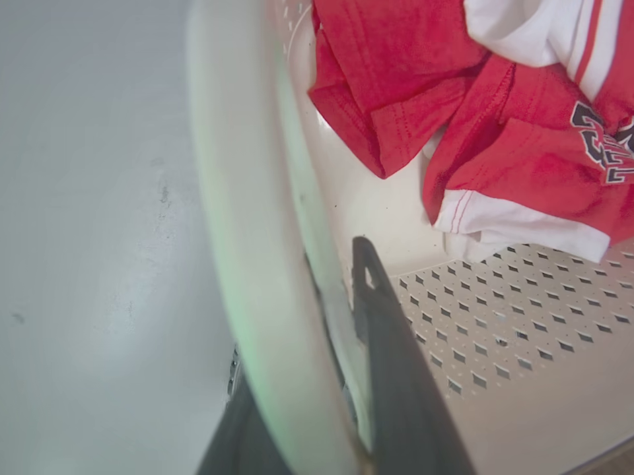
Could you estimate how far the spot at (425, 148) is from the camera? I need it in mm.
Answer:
230 millimeters
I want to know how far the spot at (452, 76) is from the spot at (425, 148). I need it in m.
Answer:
0.050 meters
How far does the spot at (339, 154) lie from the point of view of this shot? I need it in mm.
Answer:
242 millimeters
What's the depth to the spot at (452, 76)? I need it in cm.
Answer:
20.2 centimeters
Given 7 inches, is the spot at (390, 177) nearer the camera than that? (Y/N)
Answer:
N
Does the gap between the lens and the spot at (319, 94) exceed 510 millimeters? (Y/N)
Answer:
N
